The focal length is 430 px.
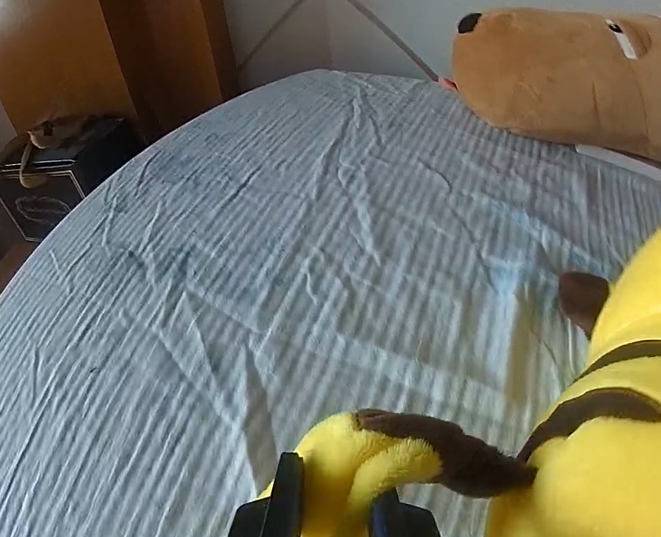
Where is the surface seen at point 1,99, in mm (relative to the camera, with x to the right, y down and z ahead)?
(-573, -342, 564)

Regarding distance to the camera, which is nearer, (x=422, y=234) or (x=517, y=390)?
(x=517, y=390)

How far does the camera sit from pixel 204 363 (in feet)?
0.79

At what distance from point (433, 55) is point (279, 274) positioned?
44.3 cm

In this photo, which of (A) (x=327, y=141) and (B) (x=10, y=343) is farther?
(A) (x=327, y=141)

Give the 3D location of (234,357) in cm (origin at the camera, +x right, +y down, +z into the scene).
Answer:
(-5.6, 5.1, 24.2)

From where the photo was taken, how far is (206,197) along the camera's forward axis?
35.4cm

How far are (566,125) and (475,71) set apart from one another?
0.313 ft

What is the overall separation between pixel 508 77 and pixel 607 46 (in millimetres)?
101

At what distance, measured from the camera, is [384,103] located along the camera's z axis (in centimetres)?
45.4

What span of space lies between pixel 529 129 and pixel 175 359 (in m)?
0.36

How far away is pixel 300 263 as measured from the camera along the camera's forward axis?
0.29 m

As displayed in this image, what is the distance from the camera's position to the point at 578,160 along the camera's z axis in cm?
37.7

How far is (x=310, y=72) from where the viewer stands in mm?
541

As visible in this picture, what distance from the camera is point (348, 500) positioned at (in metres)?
0.10

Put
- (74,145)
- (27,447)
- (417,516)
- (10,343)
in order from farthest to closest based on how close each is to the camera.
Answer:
(74,145) → (10,343) → (27,447) → (417,516)

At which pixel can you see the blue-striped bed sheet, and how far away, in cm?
(190,318), 26.5 cm

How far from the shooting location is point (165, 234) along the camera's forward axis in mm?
326
